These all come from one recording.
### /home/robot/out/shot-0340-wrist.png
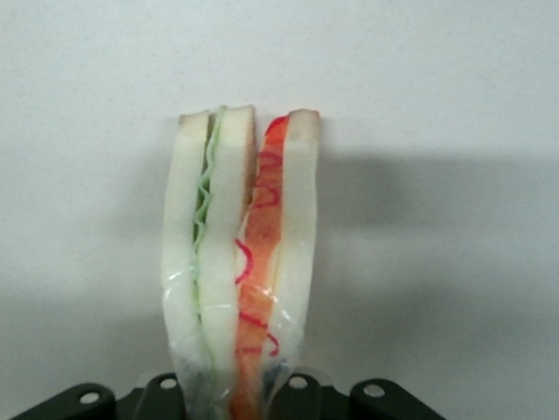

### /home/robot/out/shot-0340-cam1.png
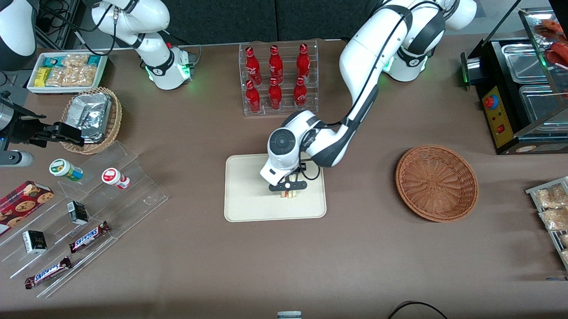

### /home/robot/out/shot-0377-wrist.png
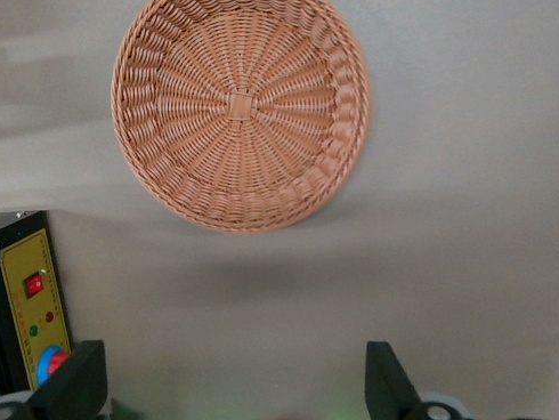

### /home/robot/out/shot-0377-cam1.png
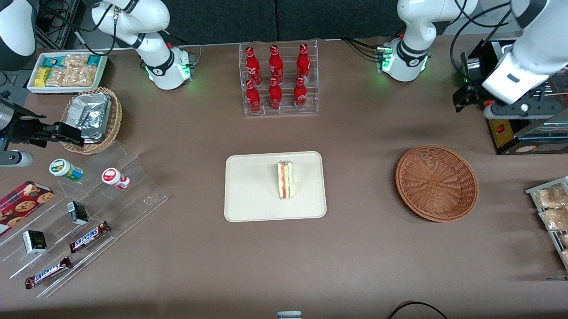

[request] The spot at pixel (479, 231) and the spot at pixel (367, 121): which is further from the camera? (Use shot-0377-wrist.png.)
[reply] The spot at pixel (479, 231)
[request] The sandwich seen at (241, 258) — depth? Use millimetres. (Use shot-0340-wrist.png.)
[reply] 125 mm
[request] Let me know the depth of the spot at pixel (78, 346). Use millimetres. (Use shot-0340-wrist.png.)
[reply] 195 mm
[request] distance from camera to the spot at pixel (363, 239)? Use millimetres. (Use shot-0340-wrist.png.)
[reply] 181 mm
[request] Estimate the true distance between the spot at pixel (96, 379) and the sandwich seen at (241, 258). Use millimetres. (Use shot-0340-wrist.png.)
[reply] 121 mm
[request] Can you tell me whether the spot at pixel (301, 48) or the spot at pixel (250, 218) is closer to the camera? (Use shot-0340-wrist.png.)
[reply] The spot at pixel (250, 218)
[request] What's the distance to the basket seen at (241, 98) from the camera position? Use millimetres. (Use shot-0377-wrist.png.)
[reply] 530 mm
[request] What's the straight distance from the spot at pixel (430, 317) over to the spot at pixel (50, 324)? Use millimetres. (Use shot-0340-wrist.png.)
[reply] 165 mm
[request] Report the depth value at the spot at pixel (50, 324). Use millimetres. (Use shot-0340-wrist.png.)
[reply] 192 mm
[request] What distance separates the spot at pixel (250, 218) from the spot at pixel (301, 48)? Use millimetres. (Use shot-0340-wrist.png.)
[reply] 73 mm
